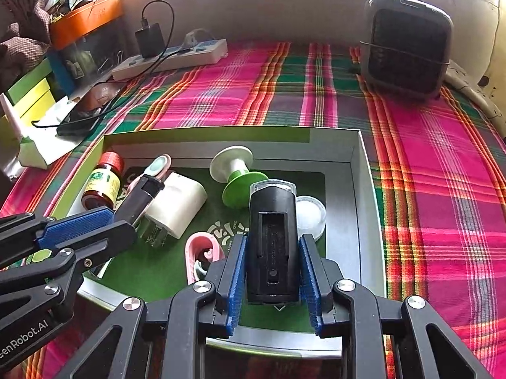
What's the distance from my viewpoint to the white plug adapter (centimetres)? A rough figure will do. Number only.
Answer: 15
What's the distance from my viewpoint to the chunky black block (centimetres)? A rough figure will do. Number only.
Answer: 11
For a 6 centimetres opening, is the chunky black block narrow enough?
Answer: Yep.
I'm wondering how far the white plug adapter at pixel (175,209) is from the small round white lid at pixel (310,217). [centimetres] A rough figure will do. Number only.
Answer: 9
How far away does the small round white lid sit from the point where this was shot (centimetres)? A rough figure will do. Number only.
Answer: 14
